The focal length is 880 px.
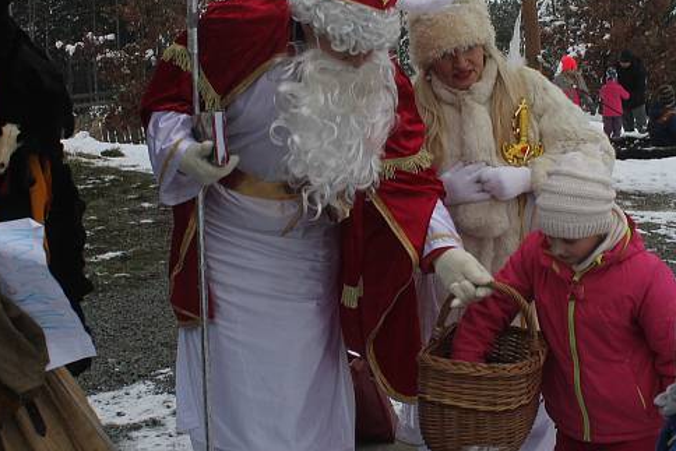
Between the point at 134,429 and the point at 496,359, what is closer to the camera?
the point at 496,359

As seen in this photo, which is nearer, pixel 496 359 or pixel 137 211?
pixel 496 359

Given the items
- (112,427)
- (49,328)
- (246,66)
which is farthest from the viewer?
(112,427)

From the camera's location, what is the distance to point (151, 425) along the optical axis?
163 inches

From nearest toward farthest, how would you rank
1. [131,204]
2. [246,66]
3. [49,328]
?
1. [49,328]
2. [246,66]
3. [131,204]

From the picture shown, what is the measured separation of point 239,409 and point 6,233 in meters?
1.20

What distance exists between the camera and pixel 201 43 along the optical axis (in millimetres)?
2833

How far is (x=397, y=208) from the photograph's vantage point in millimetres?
2860

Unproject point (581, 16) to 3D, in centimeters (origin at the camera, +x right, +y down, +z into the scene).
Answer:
(551, -474, 1932)

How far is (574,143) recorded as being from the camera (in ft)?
10.5

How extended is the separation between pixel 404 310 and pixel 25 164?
4.33 ft

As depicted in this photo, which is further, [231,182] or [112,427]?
[112,427]

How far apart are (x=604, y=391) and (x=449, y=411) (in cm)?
45

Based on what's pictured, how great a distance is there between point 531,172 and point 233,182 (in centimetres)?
110

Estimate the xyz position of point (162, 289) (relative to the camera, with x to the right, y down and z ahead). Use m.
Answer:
(-1.26, 0.46, 6.53)

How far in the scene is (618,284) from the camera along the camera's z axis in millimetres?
2461

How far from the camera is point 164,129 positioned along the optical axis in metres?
2.75

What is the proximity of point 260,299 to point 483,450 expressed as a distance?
0.89m

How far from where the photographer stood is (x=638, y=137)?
446 inches

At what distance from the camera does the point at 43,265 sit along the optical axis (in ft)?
6.47

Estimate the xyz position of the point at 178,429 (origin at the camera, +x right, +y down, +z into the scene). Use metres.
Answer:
(-0.54, 0.69, 3.10)

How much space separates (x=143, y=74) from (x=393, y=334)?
12.9 meters

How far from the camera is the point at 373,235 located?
290 cm
